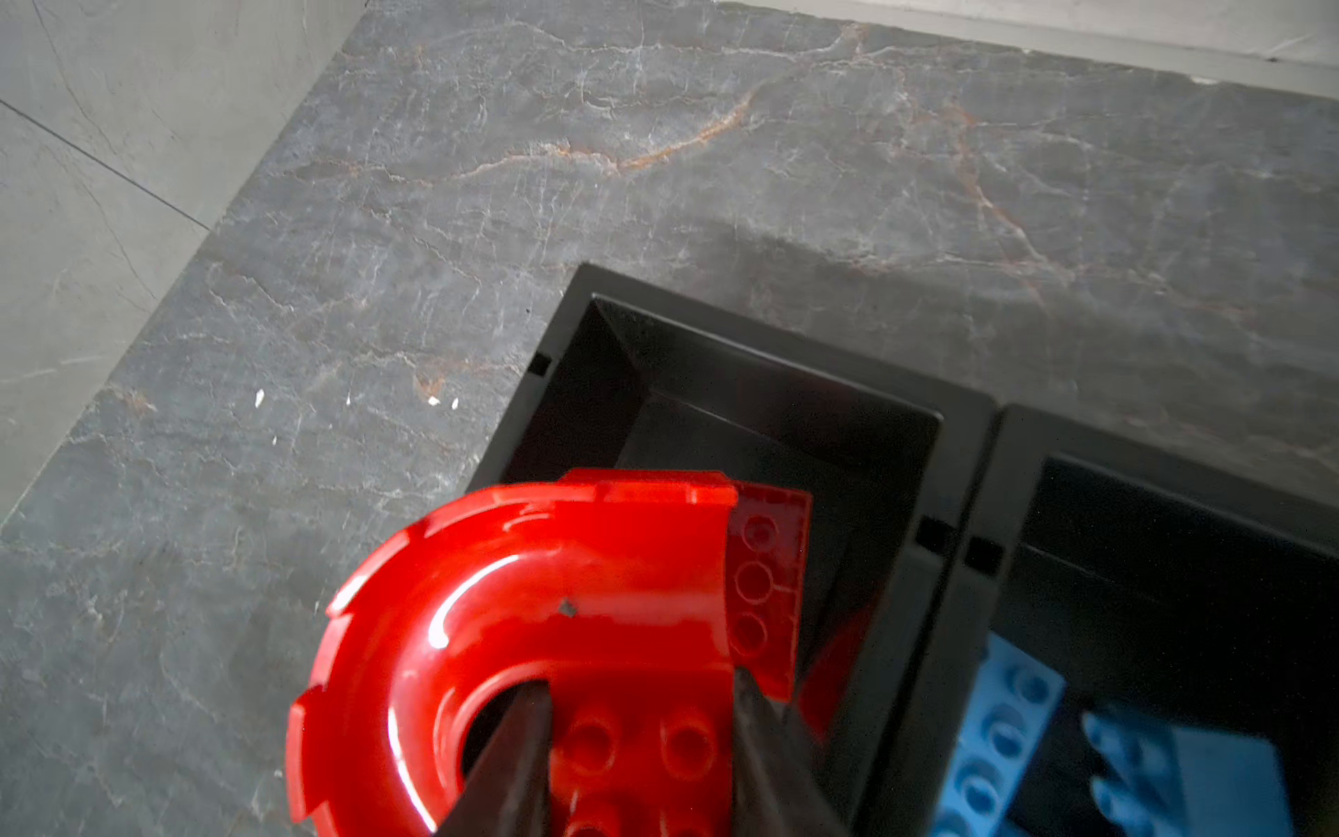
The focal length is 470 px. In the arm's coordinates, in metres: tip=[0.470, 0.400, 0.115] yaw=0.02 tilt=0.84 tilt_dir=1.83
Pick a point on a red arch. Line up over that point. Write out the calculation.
Red arch: pixel (551, 579)
Where the gripper would land: (636, 684)
Error right in the picture ≈ -0.011 m
Error up in the picture ≈ 0.018 m
Picture right, in the arm's axes = (cos(yaw), sin(yaw)) = (cos(0.02), sin(0.02)) = (1.000, 0.020)
Picture up, in the arm's axes = (-sin(yaw), cos(yaw)) = (-0.020, 1.000)
Move = error right × picture right + error up × picture up = -0.011 × (1.000, 0.020) + 0.018 × (-0.020, 1.000) = (-0.011, 0.018) m
Target = tip + move = (0.470, 0.400) + (-0.011, 0.018) = (0.459, 0.418) m
Distance to move = √((-0.011)² + 0.018²) = 0.021 m
Lined up before the move (within 0.02 m)? 0.021 ≥ 0.02, so no
